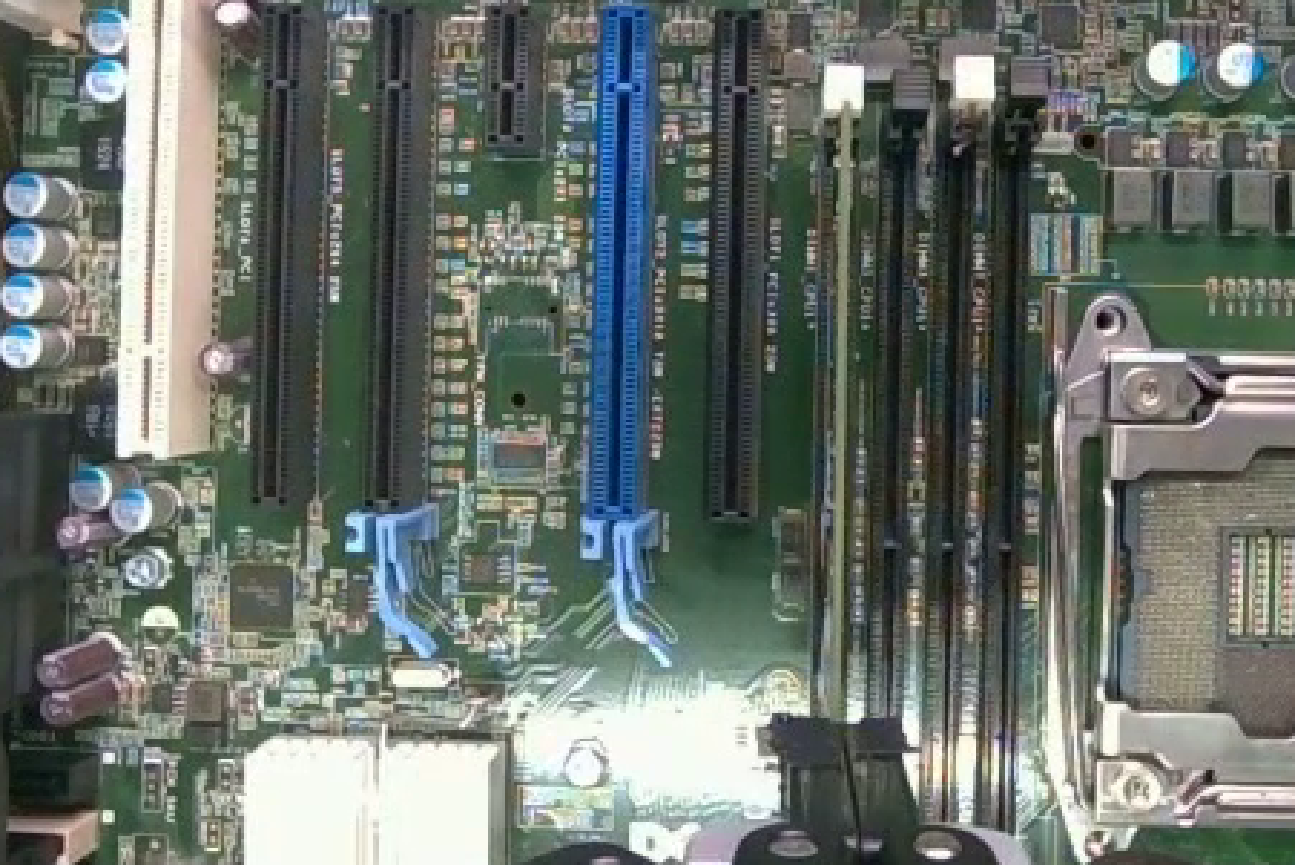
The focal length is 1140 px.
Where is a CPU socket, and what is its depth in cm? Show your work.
Location: (1276, 636)
Edge pixels: (1274, 827), (1289, 353)
Size in pixels = √((1289 - 1274)² + (827 - 353)²) = 474 px
Real size ≈ 8.4 cm
Depth = focal length · real size / size in pixels = 1140 · 8.4 / 474 = 20.2 cm
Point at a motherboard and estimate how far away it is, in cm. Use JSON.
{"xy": [725, 265], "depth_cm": 20.4}
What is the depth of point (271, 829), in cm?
19.7
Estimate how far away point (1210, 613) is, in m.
0.200
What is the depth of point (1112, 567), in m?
0.200
